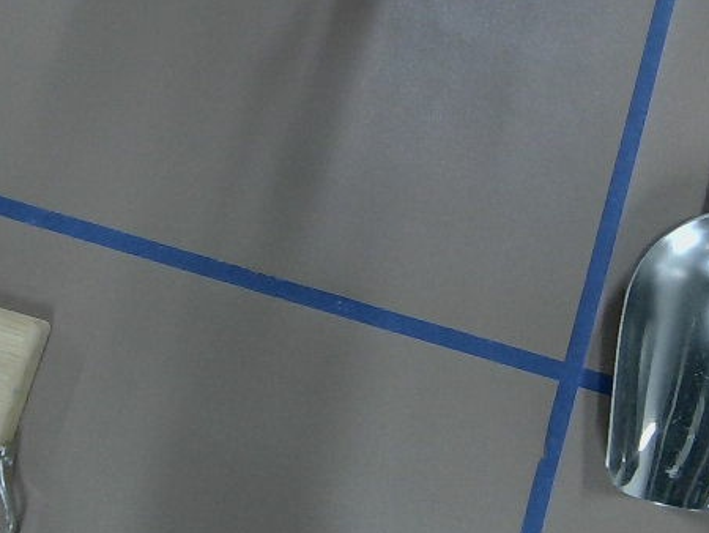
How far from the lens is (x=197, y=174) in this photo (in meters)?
0.379

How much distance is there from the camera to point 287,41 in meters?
0.384

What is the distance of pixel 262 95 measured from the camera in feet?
1.253

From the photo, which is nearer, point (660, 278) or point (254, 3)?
point (660, 278)

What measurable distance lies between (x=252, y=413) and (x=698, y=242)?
0.229 m

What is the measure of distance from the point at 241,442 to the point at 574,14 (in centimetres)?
28.3

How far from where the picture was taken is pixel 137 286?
1.228 ft

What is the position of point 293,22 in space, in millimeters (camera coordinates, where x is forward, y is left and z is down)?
(385, 32, -130)

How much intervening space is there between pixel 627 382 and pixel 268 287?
0.595 ft

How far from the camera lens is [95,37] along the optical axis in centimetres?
38.6

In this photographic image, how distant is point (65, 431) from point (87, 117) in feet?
0.527

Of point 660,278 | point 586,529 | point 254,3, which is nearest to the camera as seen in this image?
point 660,278

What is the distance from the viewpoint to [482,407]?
1.206 ft

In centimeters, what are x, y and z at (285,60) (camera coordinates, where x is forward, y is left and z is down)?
(38.4, 3.6, -10.9)

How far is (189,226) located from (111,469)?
0.414 feet

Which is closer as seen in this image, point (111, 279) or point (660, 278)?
point (660, 278)

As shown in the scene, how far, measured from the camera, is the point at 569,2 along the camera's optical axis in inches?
15.14

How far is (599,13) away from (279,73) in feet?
0.573

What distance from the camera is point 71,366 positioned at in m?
0.371

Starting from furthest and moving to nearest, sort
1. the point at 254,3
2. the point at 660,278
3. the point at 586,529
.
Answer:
1. the point at 254,3
2. the point at 586,529
3. the point at 660,278

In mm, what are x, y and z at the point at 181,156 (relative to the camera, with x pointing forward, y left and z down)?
(380, 90, -57)

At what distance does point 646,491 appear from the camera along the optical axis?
13.63 inches
